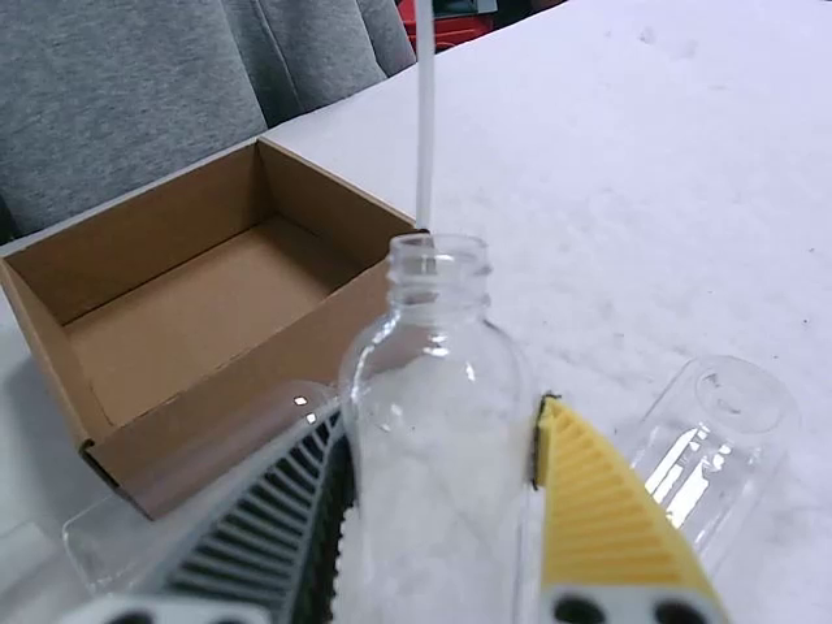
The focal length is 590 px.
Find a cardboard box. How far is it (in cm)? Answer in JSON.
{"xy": [224, 285], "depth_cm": 37.9}
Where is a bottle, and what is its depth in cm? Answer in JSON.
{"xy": [437, 399], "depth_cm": 11.4}
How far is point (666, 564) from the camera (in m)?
0.081
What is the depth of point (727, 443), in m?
0.242
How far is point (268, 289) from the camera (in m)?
0.369
